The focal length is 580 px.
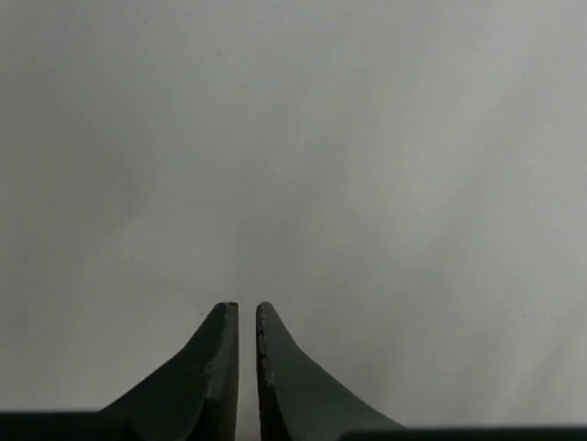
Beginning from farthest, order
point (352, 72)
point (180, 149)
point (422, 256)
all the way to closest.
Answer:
point (422, 256), point (352, 72), point (180, 149)

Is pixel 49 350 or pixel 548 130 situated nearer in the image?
pixel 49 350

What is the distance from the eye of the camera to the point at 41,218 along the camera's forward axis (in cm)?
17.6

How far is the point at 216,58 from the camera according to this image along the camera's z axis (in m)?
0.193

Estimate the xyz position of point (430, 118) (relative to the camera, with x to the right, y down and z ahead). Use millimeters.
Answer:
(54, -40, 236)

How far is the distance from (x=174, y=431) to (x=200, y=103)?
0.142m

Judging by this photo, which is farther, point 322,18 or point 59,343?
point 322,18

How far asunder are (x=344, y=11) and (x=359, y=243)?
0.087 metres

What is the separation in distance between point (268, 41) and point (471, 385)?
0.181m

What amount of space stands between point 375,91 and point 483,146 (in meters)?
0.059

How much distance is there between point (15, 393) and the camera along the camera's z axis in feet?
0.593

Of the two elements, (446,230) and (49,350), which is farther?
(446,230)

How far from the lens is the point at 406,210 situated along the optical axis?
239mm

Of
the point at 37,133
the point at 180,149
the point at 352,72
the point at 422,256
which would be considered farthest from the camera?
the point at 422,256

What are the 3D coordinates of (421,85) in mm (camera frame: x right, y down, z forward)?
(49, -52, 231)

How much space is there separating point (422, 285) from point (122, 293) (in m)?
0.127

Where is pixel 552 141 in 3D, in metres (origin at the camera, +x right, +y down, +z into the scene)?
(0.114, -0.035, 0.268)

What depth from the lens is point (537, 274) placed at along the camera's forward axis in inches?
10.96

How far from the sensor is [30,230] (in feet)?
0.574

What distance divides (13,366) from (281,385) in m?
0.129

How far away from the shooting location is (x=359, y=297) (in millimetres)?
236

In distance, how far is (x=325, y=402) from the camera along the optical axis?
0.275 ft

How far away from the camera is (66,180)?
0.178m
